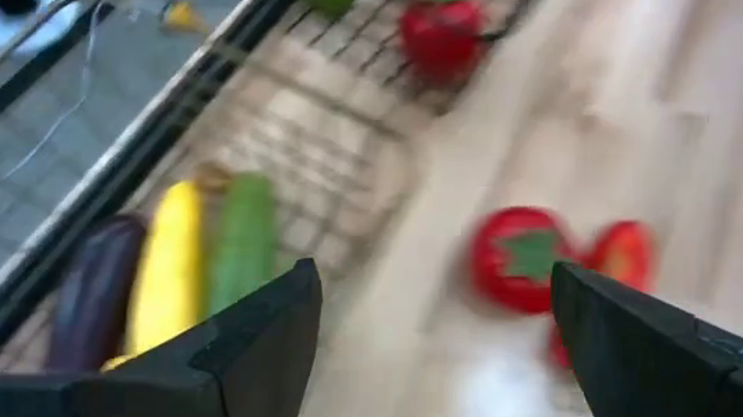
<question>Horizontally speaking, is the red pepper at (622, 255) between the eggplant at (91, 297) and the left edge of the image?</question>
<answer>No</answer>
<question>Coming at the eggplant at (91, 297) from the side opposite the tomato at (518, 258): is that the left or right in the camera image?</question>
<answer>Left</answer>
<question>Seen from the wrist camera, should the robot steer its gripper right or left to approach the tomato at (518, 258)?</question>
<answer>Right</answer>
